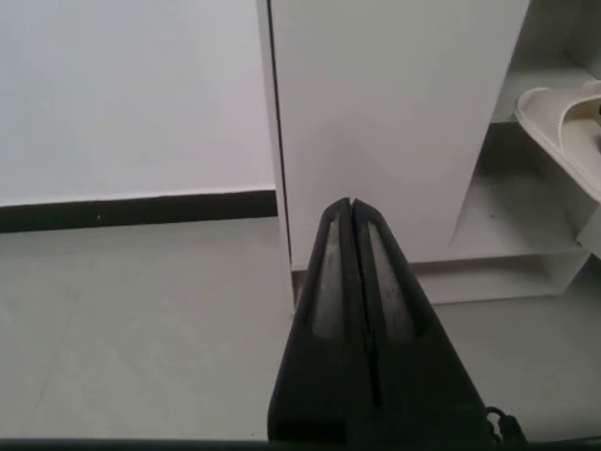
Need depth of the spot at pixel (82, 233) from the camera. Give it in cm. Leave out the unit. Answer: 72.6
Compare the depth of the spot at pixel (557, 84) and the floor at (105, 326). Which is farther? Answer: floor at (105, 326)
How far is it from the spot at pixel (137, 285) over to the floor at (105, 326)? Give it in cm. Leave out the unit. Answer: 7.7
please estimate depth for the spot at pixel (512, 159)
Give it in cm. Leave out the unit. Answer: 64.5
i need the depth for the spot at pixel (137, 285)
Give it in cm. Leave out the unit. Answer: 66.3
